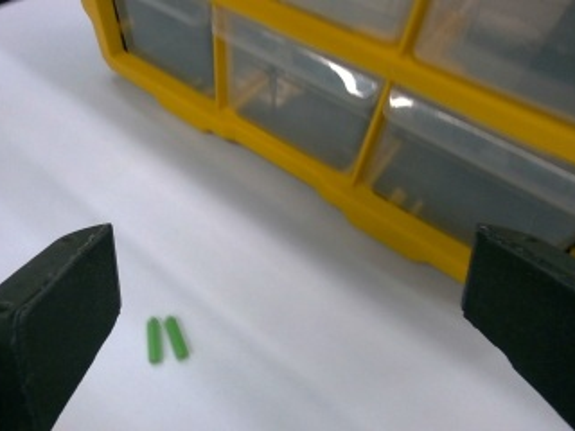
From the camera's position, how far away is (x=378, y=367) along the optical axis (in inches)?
8.68

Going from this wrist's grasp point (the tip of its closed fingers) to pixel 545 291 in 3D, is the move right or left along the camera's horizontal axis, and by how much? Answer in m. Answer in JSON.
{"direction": "right", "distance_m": 0.048}

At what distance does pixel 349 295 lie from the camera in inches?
9.66

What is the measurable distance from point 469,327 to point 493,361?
21 millimetres

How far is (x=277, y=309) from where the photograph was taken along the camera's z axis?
0.767ft

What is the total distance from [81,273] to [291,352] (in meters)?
0.165

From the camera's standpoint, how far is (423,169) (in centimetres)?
23.0

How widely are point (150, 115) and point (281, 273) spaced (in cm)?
18.4

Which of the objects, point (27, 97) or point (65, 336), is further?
point (27, 97)

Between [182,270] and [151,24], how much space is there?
0.195 metres

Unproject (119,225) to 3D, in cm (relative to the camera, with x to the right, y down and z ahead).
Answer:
(-11.5, 0.7, 25.7)

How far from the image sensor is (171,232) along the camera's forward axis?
0.258 m

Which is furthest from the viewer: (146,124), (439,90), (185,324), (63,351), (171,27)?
(146,124)

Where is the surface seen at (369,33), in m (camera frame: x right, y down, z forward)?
(0.040, -0.090, 0.196)

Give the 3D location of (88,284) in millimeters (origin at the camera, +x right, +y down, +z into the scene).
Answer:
(-41, 14, 77)

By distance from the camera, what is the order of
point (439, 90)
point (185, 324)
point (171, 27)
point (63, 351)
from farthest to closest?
point (171, 27), point (185, 324), point (439, 90), point (63, 351)

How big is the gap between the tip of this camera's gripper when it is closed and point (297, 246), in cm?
15.0

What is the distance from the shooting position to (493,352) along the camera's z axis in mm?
233

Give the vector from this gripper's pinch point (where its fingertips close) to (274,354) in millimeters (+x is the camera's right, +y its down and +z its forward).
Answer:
(-7, 71, 105)

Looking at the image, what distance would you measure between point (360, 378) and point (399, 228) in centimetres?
9.3

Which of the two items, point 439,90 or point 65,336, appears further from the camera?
point 439,90

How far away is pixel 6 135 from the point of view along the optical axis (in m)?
0.296

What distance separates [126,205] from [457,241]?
219 millimetres

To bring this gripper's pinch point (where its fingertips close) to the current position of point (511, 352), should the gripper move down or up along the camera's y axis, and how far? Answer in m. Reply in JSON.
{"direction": "down", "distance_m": 0.022}

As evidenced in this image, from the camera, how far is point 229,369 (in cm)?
21.0

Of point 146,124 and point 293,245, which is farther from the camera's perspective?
point 146,124

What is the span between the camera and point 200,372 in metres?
0.207
